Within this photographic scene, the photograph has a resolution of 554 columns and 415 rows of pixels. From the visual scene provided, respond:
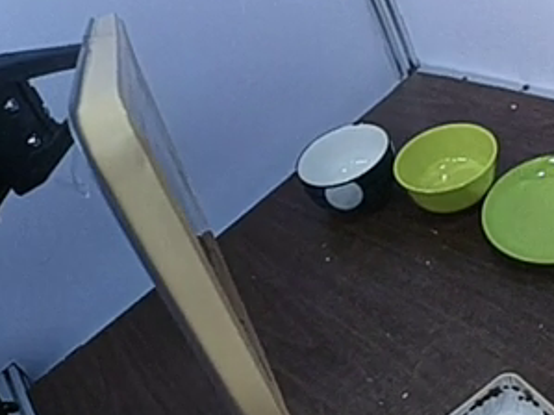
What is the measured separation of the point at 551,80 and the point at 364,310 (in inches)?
16.01

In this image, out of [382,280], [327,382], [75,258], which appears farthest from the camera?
[75,258]

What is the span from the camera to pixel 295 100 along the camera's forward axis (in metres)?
0.89

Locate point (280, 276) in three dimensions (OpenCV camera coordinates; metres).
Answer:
(0.004, 0.076, 0.685)

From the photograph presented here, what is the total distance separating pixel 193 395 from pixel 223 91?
0.40 metres

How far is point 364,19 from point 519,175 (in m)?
0.40

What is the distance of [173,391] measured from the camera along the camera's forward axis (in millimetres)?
614

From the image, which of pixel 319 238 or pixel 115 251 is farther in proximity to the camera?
pixel 115 251

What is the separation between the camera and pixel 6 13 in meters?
0.64

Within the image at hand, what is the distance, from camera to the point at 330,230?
2.342ft

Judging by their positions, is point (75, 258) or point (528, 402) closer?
point (528, 402)

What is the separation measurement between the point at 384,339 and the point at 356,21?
531mm

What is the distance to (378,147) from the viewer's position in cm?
68.8

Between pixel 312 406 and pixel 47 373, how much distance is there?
1.190 ft

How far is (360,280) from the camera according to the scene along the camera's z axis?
24.80 inches

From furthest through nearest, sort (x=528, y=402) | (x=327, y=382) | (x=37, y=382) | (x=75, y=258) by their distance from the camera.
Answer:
(x=75, y=258)
(x=37, y=382)
(x=327, y=382)
(x=528, y=402)

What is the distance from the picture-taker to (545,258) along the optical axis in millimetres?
538

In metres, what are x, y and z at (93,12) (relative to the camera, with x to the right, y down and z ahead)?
(-0.211, -0.232, 0.693)

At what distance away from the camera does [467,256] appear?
59.3 cm

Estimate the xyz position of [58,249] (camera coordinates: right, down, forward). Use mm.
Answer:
(-271, 52, 749)

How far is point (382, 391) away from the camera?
1.690 ft

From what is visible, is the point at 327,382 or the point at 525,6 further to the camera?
the point at 525,6

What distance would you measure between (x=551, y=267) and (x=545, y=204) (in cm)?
7.8
